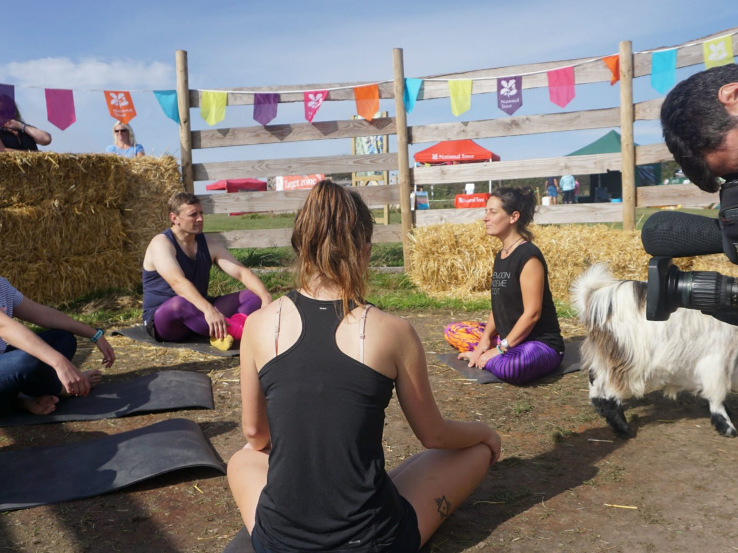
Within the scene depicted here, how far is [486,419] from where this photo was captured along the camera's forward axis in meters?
4.19

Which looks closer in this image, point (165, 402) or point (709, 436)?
point (709, 436)

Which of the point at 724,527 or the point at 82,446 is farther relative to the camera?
the point at 82,446

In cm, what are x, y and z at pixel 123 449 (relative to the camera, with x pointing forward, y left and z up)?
(368, 126, -90)

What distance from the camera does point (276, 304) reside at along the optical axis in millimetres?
2388

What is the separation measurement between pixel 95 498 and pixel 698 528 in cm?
267

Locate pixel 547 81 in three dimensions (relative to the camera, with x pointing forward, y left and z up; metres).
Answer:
(8.89, -2.31, 2.52)

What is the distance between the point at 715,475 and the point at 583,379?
172 cm

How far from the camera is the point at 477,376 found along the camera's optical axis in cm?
502

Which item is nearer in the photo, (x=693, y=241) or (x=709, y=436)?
(x=693, y=241)

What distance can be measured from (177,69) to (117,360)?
5130 mm

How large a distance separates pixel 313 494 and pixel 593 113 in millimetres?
7656

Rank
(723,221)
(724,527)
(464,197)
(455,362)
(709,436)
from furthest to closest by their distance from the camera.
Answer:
1. (464,197)
2. (455,362)
3. (709,436)
4. (724,527)
5. (723,221)

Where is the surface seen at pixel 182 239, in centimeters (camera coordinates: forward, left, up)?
(613, 158, 31)

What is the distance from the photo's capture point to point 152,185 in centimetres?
946

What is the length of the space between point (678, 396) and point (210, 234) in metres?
6.37

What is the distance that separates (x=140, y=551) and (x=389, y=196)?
729cm

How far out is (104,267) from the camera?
901 cm

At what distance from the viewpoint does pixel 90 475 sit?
3.44 metres

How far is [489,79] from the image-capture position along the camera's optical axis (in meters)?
9.09

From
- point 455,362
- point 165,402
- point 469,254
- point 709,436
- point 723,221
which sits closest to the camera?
point 723,221

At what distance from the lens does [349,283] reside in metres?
2.31

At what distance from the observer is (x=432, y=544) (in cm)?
266
